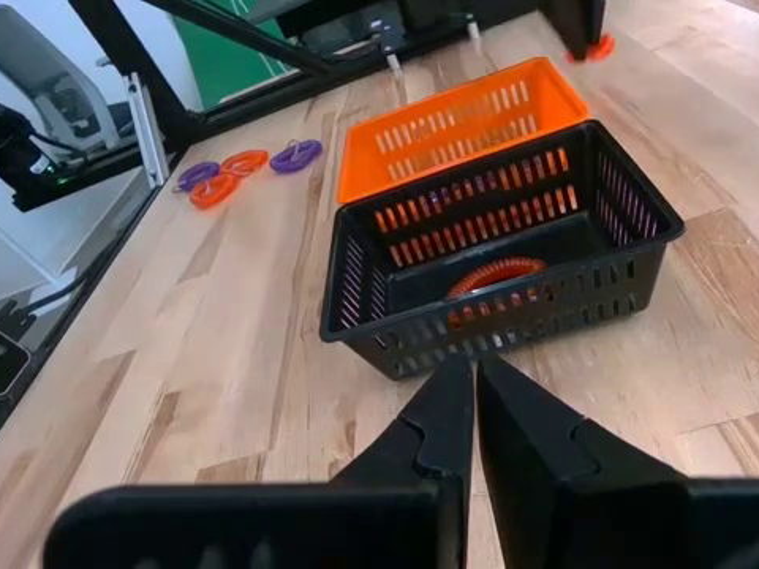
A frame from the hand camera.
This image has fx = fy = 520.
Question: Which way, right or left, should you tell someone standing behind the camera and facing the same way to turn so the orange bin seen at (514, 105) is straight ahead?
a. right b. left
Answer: a

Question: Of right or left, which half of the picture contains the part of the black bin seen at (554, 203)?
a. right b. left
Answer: a

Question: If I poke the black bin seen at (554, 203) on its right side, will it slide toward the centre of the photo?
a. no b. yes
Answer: b

